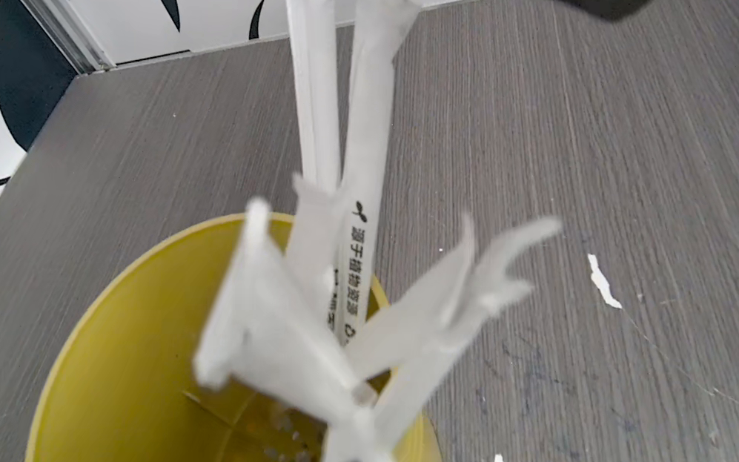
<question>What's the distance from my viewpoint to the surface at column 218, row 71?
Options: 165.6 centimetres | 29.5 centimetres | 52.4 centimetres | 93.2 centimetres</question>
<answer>52.4 centimetres</answer>
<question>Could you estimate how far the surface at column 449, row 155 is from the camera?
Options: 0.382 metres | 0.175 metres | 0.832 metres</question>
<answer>0.382 metres</answer>
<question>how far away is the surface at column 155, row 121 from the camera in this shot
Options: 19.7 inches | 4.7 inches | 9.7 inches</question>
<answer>19.7 inches</answer>
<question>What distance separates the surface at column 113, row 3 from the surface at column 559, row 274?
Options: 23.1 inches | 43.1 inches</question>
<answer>23.1 inches</answer>
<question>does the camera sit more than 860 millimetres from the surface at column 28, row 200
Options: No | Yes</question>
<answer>No</answer>
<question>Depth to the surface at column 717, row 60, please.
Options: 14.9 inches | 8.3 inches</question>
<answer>14.9 inches</answer>
